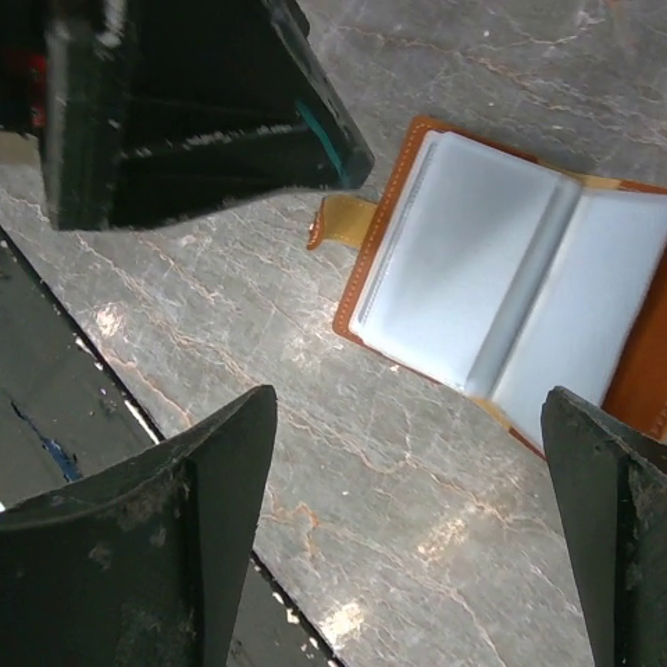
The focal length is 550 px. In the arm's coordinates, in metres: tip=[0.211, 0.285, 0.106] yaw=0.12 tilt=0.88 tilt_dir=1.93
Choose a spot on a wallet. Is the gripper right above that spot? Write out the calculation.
Wallet: at (514, 274)
Where the gripper would land: (460, 370)
Error right in the image ≈ 0.022 m
Error up in the image ≈ 0.039 m
Image right, in the arm's axes = (cos(yaw), sin(yaw)) = (cos(0.12), sin(0.12)) = (0.993, 0.120)
Image up, in the arm's axes = (-sin(yaw), cos(yaw)) = (-0.120, 0.993)
Move = error right * image right + error up * image up = 0.022 * (0.993, 0.120) + 0.039 * (-0.120, 0.993) = (0.017, 0.041) m
Goal = tip + move = (0.211, 0.285) + (0.017, 0.041) = (0.228, 0.326) m
Distance to move = sqrt(0.017^2 + 0.041^2) = 0.044 m
Lined up (within 0.02 m)? 0.044 >= 0.02, so no
